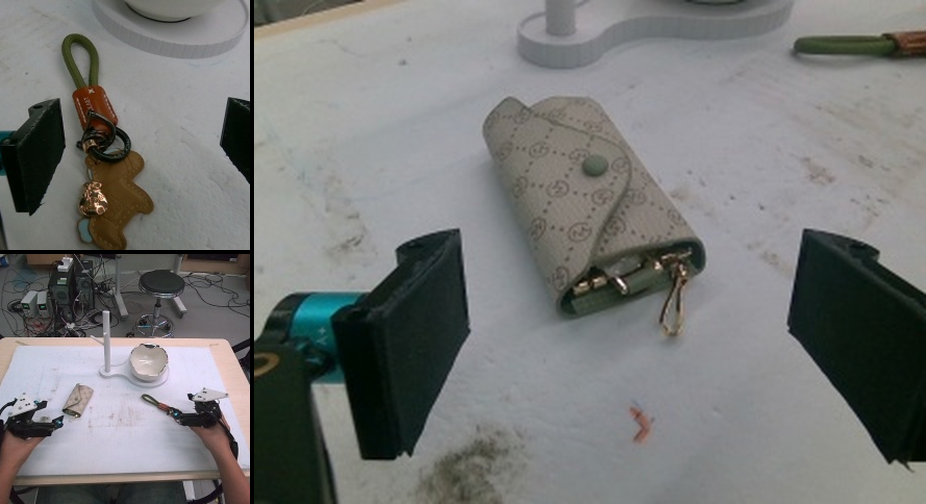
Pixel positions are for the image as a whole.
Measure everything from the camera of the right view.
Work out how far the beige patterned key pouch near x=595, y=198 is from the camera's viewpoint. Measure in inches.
6.8 inches.

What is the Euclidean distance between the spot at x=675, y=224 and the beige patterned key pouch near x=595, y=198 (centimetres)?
3.2 centimetres.

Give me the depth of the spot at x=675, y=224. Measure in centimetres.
17.5 centimetres.

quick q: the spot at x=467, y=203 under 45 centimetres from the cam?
Yes.

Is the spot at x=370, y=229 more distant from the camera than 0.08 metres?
Yes.

